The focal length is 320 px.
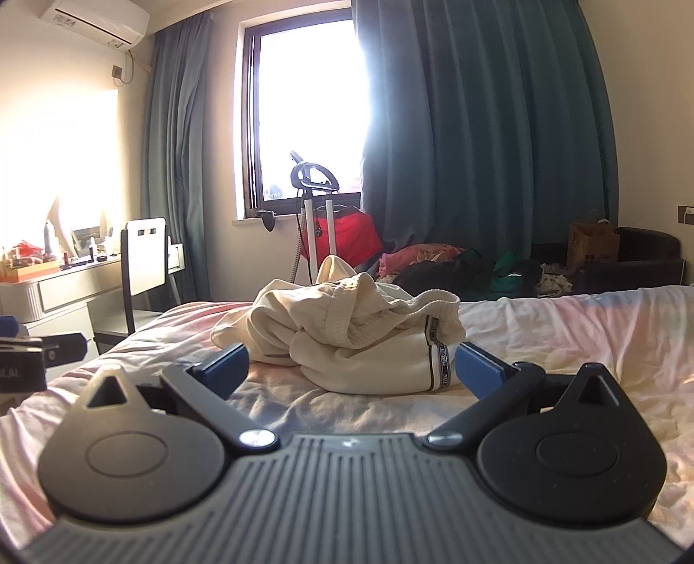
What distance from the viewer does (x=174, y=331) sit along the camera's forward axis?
24.61 inches

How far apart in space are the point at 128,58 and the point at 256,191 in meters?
1.432

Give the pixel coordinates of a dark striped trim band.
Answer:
(440,364)

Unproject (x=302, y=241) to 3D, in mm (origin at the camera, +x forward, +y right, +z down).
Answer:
(1371, -215, -120)

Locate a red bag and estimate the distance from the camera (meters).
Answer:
(347, 241), 1.440 meters

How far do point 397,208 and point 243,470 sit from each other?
1648 mm

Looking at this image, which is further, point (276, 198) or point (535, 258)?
point (276, 198)

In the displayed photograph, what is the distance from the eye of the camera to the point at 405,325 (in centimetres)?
52.6

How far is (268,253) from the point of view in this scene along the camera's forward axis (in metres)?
1.872

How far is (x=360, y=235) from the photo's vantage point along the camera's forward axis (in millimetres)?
1432

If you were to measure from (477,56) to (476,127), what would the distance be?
443 mm

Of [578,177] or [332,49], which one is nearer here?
[578,177]

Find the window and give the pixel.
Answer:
(303,117)

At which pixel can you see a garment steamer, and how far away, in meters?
(310, 204), 1.233 meters

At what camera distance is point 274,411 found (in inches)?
15.27

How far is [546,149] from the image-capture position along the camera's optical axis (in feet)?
4.821

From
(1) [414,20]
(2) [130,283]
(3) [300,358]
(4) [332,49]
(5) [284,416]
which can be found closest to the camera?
(5) [284,416]

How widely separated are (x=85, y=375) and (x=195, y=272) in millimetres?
1592

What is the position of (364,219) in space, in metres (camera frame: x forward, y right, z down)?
(1.425, 0.051, -0.221)

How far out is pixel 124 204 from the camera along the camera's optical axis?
168.6cm

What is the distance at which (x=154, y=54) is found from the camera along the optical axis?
5.456 feet
